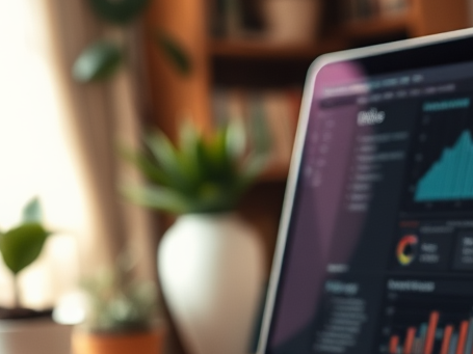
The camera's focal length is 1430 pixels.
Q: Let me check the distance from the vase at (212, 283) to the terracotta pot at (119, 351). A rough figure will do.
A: ~0.5 m.
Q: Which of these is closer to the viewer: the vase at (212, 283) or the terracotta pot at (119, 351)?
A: The terracotta pot.
